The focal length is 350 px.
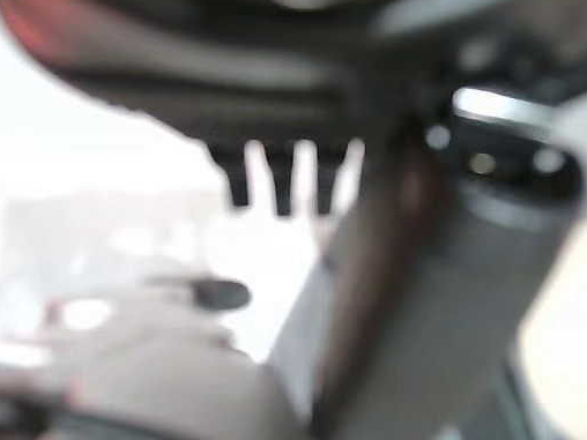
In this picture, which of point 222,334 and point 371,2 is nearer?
point 371,2

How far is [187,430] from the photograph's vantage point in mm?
70

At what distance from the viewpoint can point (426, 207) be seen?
50 millimetres

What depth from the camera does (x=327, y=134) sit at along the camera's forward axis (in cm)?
6.8

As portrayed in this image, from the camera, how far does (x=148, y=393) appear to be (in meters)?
0.077

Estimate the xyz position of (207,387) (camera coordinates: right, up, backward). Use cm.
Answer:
(-2.1, -4.0, -8.2)

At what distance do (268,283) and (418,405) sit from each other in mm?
509

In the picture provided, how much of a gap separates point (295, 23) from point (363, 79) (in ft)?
0.038

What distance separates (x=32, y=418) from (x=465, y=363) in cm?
14.3

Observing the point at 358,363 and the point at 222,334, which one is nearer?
the point at 358,363

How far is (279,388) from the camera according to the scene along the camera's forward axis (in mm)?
91

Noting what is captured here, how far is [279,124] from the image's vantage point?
0.067 m

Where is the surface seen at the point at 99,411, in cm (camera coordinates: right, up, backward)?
(-4.1, -4.1, -7.3)

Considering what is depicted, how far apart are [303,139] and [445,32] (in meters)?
0.035

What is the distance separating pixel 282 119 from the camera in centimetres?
6.5

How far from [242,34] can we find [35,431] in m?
0.146

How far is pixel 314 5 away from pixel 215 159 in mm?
82

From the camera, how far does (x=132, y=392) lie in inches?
3.02

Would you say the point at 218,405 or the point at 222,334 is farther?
the point at 222,334

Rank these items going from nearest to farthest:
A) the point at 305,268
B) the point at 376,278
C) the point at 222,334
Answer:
1. the point at 376,278
2. the point at 222,334
3. the point at 305,268

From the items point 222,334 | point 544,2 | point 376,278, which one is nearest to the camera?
point 544,2

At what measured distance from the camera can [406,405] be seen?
7.5 cm

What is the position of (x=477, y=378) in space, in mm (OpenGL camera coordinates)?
(37, -32, -66)
